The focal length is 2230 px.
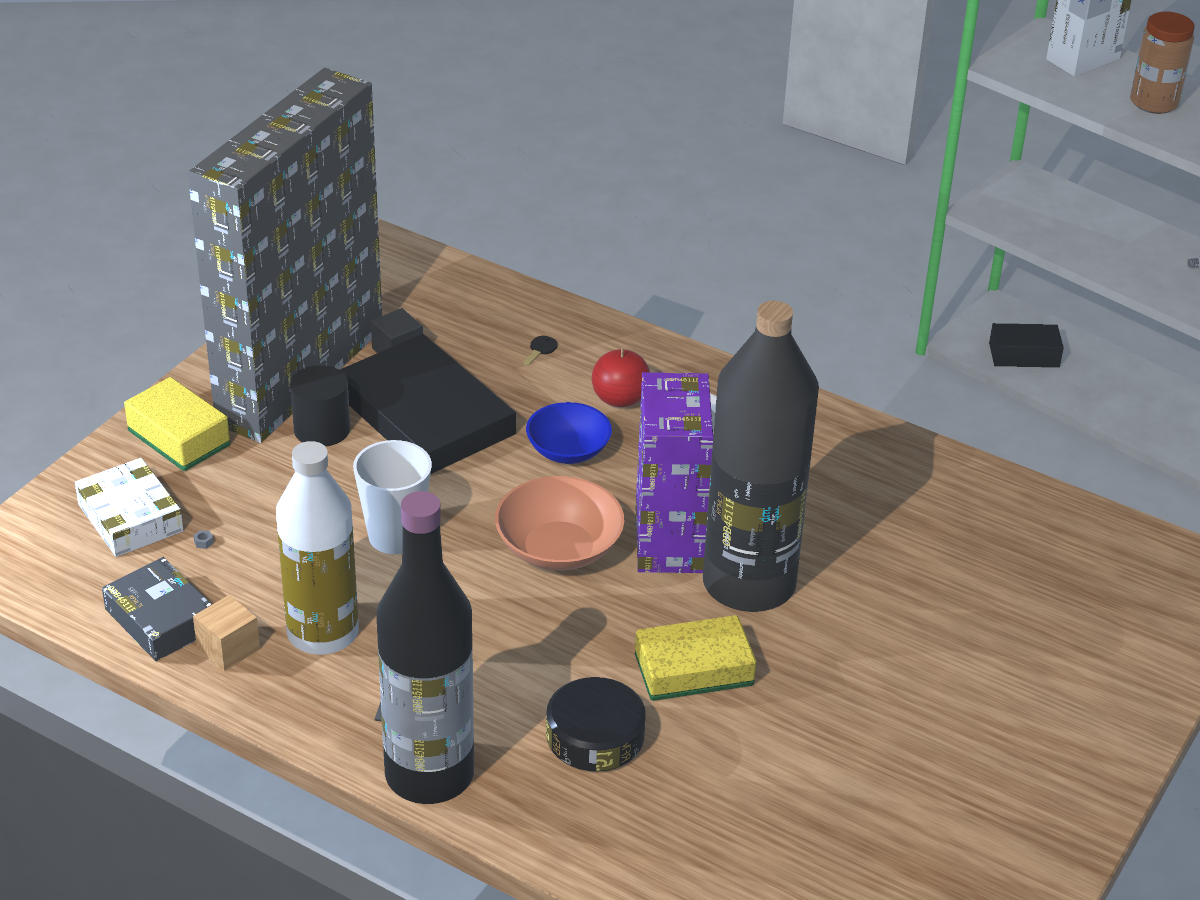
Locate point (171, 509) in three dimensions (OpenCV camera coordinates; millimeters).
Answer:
(-403, 56, 2092)

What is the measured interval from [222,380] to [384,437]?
0.556 feet

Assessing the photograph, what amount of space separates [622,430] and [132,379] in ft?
5.125

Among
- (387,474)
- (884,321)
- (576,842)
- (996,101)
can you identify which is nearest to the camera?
(576,842)

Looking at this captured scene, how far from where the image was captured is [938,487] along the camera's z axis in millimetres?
2191

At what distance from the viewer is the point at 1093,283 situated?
339.7 centimetres

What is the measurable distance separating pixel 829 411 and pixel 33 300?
1.908 m

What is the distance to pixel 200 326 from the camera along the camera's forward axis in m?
3.711

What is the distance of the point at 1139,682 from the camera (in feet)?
6.539

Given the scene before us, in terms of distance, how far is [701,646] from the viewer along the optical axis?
1970 millimetres

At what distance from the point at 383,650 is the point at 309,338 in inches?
21.57

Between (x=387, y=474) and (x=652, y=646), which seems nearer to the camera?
(x=652, y=646)

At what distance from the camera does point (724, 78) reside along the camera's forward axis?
4374 millimetres

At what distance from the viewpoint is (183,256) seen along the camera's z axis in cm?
386.4

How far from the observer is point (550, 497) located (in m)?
2.134

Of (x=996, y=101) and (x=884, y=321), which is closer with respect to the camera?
(x=884, y=321)

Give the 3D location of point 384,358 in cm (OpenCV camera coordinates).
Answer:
(-22.1, -9.4, 227.8)
